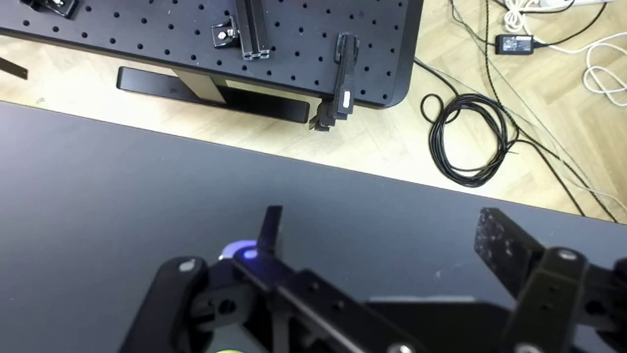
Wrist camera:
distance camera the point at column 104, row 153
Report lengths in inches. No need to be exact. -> 17 inches.
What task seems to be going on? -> Unclear; the gripper is over a dark surface
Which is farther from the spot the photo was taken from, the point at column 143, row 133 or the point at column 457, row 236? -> The point at column 457, row 236.
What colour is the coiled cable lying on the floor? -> Black
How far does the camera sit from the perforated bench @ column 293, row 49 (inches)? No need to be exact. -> 18 inches.
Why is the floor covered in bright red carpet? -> The floor isn't red carpet; it is a light wood-look floor.
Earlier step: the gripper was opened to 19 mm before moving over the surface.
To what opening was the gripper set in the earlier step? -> The gripper was opened to 19 mm.
